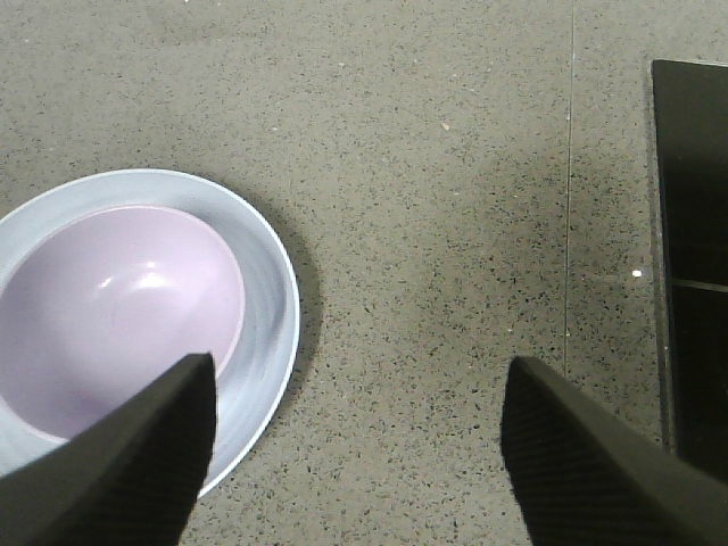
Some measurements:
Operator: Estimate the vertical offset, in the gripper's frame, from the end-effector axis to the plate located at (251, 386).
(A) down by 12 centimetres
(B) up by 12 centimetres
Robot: (A) down by 12 centimetres
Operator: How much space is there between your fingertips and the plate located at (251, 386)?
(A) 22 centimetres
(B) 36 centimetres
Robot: (A) 22 centimetres
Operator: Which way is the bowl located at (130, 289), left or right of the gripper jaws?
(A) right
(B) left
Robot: (B) left
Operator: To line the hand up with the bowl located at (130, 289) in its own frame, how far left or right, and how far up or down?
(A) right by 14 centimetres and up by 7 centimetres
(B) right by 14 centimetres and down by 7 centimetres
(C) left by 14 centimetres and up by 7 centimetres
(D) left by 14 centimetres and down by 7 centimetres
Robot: (D) left by 14 centimetres and down by 7 centimetres
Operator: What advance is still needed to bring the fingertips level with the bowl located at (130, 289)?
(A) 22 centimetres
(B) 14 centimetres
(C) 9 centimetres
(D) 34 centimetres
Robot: (A) 22 centimetres
